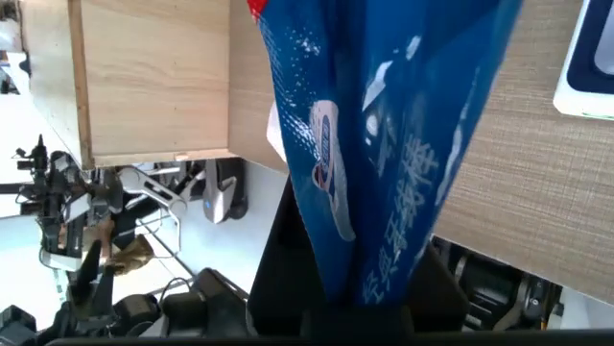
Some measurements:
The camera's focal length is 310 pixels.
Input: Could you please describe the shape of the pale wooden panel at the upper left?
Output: Roughly rectangular and flat.
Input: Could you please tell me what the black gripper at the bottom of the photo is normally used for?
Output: It is used for grasping and holding objects.
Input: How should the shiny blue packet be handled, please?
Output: Grip gently, avoid tearing it.
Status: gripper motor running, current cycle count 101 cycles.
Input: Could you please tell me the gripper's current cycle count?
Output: The current cycle count is 101 cycles.
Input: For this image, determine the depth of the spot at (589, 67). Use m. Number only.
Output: 0.194
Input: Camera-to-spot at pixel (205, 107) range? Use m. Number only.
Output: 0.615
